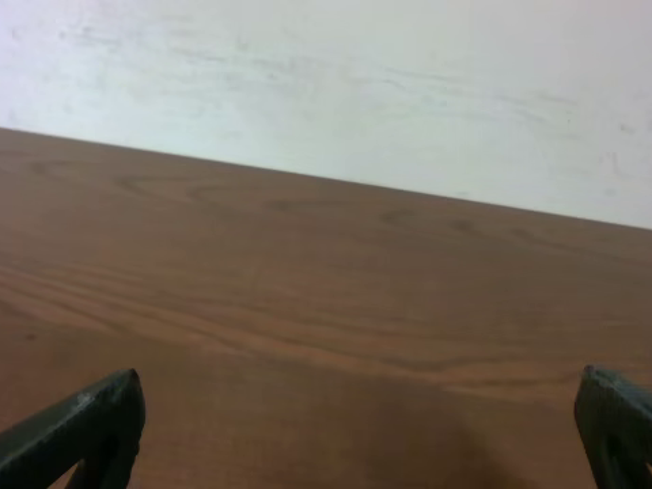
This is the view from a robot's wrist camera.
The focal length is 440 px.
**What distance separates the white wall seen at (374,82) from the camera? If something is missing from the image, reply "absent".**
The depth is 21.2 inches.

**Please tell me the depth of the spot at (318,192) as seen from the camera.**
It's about 22.5 inches away.

